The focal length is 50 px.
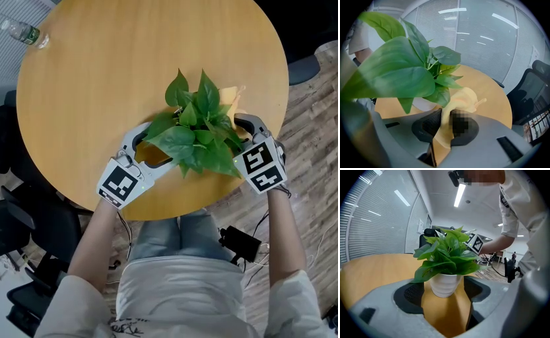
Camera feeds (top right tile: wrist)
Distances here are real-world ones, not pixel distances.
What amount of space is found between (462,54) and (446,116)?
3.131 feet

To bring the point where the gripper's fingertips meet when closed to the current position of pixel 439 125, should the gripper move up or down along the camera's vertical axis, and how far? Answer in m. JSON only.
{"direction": "down", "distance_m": 0.034}

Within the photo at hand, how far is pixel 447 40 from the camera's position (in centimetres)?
74.0

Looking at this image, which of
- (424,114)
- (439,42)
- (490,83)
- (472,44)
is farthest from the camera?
(439,42)

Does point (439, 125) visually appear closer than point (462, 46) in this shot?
Yes

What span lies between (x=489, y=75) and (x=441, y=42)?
111.5 cm

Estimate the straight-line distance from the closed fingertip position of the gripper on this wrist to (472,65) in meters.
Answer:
0.942

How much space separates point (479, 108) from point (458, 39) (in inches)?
39.27

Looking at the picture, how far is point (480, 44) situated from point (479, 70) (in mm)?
444

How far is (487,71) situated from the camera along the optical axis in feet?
2.405

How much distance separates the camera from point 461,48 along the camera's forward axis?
734 mm

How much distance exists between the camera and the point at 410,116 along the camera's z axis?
5.7 cm

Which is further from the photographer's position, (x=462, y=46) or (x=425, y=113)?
(x=462, y=46)

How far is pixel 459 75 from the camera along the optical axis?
0.403 metres

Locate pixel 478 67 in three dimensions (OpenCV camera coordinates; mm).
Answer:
(590, -285, 785)

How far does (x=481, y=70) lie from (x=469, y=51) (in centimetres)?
39.4

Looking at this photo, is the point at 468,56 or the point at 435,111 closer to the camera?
the point at 435,111

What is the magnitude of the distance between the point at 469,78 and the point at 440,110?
359 mm

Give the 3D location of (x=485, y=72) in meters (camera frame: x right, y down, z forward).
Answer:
(0.729, -0.206, 0.766)

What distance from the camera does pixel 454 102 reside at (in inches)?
3.98

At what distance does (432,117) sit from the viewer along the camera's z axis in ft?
0.231

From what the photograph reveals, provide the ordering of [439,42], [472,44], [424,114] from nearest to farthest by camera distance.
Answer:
[424,114] → [472,44] → [439,42]

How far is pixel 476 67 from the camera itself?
2.591 feet

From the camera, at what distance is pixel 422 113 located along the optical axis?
0.238ft

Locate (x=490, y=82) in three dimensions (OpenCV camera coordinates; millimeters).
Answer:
(413, -12, 368)

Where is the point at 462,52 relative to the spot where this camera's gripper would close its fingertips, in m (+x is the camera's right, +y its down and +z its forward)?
(0.302, -0.601, 0.659)

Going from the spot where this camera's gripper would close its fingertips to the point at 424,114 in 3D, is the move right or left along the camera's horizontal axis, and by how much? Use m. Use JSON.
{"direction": "left", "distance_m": 0.029}
